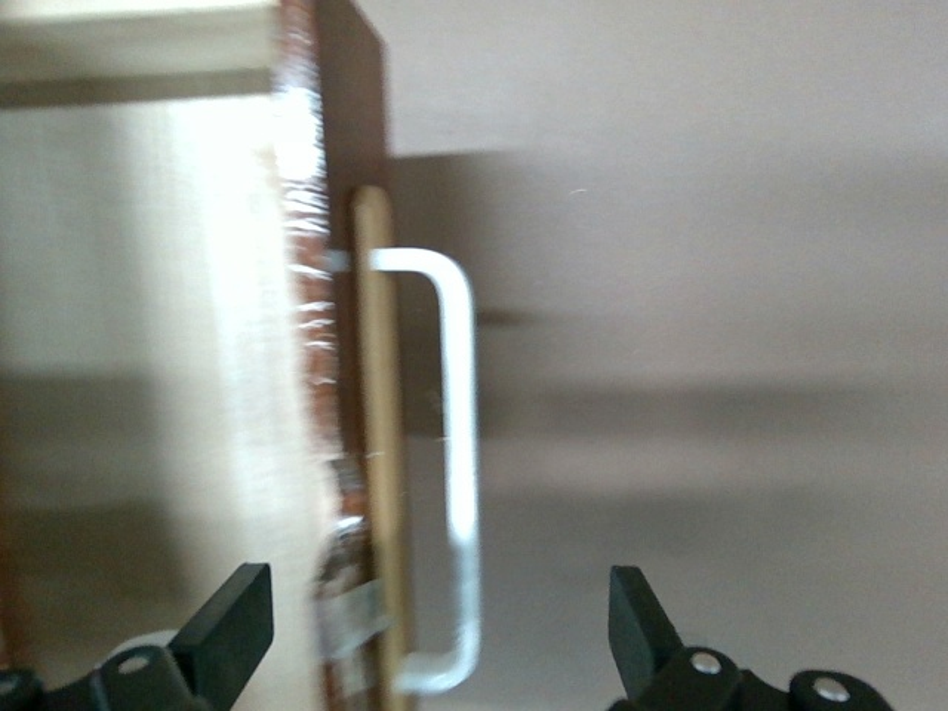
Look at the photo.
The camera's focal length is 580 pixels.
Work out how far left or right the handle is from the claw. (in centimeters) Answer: left: 1.1 centimetres
